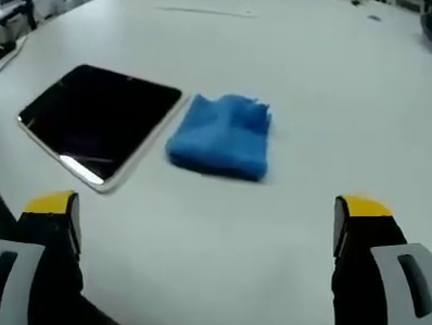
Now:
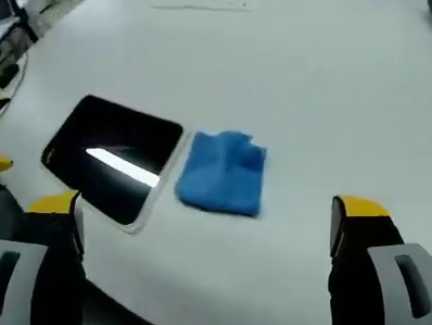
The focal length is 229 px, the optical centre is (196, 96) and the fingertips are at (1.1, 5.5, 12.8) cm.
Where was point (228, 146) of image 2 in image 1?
[231, 107]
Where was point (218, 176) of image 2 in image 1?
[219, 132]
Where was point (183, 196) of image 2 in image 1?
[177, 150]
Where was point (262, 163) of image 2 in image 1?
[267, 127]
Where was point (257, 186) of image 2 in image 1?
[263, 148]
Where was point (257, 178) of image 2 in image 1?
[262, 141]
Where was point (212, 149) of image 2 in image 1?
[212, 110]
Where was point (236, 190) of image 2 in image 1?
[238, 149]
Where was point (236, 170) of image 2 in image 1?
[238, 130]
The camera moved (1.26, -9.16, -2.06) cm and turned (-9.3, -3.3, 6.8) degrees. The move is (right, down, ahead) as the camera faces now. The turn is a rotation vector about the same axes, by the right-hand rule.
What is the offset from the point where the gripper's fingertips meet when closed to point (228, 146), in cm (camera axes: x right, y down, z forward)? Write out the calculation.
Match in image 1: (231, 107)
Lens distortion: small
Without the rotation = (231, 107) rotated by (9.3, 3.3, -6.8) degrees = (244, 65)
Disparity in y = 65 − 146 = -81 px
Pixels from centre = 65 − 96 = -31 px
Depth = (focal length × move down − pixels from centre × move ahead) ÷ disparity = (229 × (-9.16) − (-31) × (-2.06)) ÷ (-81) = (-2097.64 − 63.86) ÷ (-81) = -2161.5 ÷ (-81) = 26.7 cm
Right of the camera ≈ 3.9 cm
Down from the camera ≈ 6.0 cm
From the fingertips = (right, down, depth) − fingertips = (3.9, 6.0, 26.7) − (1.1, 5.5, 12.8) = (2.8, 0.5, 13.9) cm
If I closed now, would that point be between the fingertips? no
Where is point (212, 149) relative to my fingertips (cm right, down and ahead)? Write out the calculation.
Match in image 1: (212, 110)
Lens distortion: small
Without the rotation = (212, 110) rotated by (9.3, 3.3, -6.8) degrees = (225, 70)
Disparity in y = 70 − 149 = -79 px
Pixels from centre = 70 − 96 = -26 px
Depth = (focal length × move down − pixels from centre × move ahead) ÷ disparity = (229 × (-9.16) − (-26) × (-2.06)) ÷ (-79) = (-2097.64 − 53.56) ÷ (-79) = -2151.2 ÷ (-79) = 27.2 cm
Right of the camera ≈ 1.9 cm
Down from the camera ≈ 6.5 cm
From the fingertips = (right, down, depth) − fingertips = (1.9, 6.5, 27.2) − (1.1, 5.5, 12.8) = (0.8, 1.0, 14.4) cm
If I closed now, would that point be between the fingertips? no
